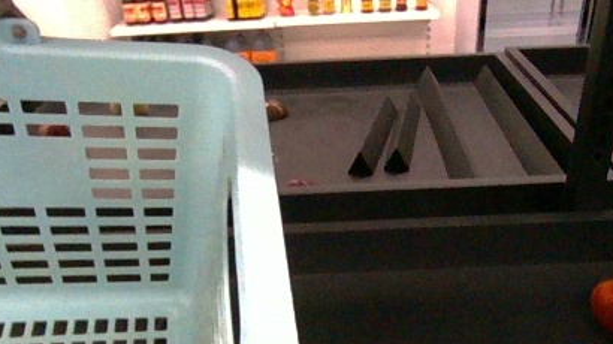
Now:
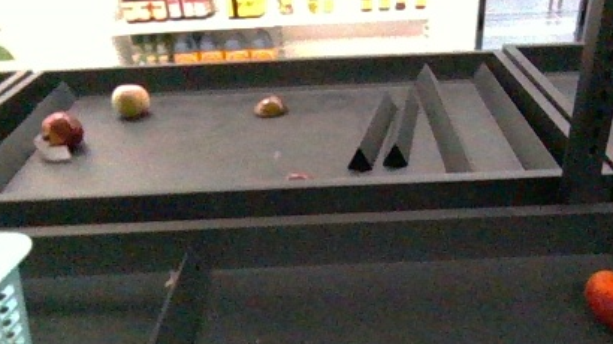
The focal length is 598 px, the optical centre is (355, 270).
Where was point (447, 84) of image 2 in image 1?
[449, 87]
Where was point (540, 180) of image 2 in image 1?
[544, 186]
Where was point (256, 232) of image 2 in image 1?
hidden
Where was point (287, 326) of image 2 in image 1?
hidden
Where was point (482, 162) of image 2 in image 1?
[484, 167]
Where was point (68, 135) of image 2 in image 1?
hidden
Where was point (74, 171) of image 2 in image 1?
hidden
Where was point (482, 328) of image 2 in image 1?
[485, 338]
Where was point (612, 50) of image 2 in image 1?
out of view
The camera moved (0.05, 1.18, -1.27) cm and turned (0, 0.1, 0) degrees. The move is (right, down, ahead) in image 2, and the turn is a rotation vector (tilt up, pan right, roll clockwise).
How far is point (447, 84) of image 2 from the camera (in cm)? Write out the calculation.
Same point in image 1: (449, 87)
Lens distortion: small
Without the rotation = (449, 87) rotated by (0, -0.1, 0) degrees = (448, 87)
Parallax in y = 87 - 84 = 3 px, too small to triangulate
Depth: about 153.0 cm
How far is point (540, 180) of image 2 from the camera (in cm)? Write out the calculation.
Same point in image 1: (544, 186)
Lens distortion: small
Without the rotation = (544, 186) rotated by (0, -0.1, 0) degrees = (543, 186)
Parallax in y = 186 - 180 = 6 px, too small to triangulate
Depth: about 91.8 cm
